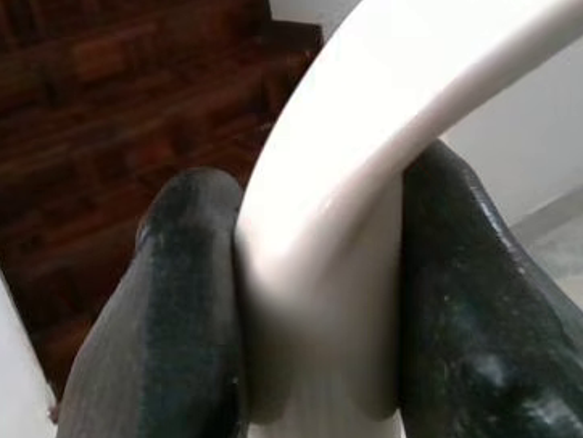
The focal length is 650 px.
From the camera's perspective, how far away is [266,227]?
68mm

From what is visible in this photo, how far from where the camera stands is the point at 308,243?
64 mm

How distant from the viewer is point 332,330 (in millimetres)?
69

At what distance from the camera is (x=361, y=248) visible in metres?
0.066

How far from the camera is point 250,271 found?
0.227ft

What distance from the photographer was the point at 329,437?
0.081m
